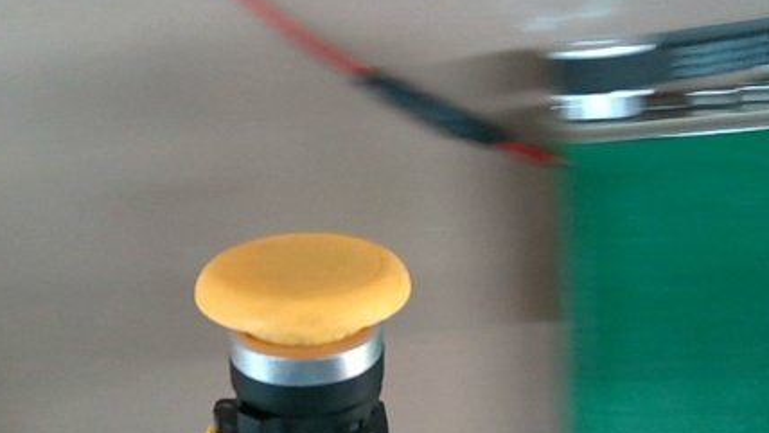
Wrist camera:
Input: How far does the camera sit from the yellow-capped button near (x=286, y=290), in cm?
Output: I'd say 11.1cm.
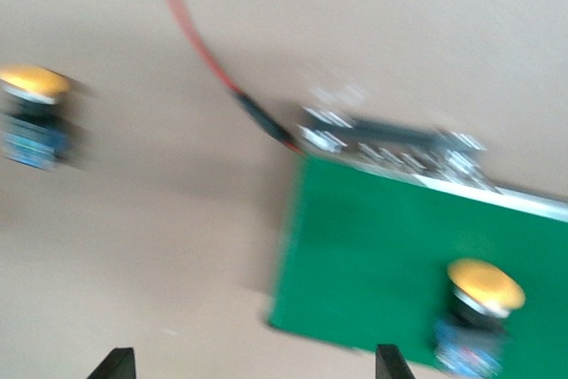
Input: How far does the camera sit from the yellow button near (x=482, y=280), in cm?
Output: I'd say 27.6cm.
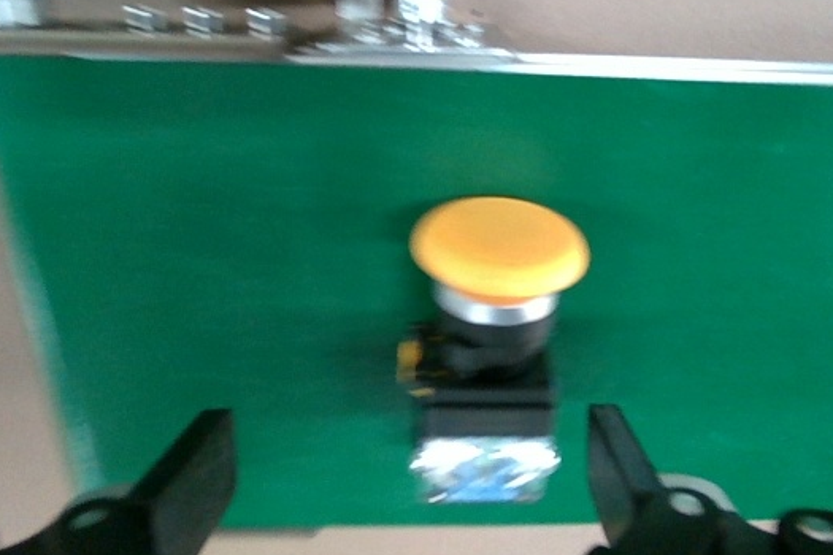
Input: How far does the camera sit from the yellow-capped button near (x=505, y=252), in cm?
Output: I'd say 14.8cm.
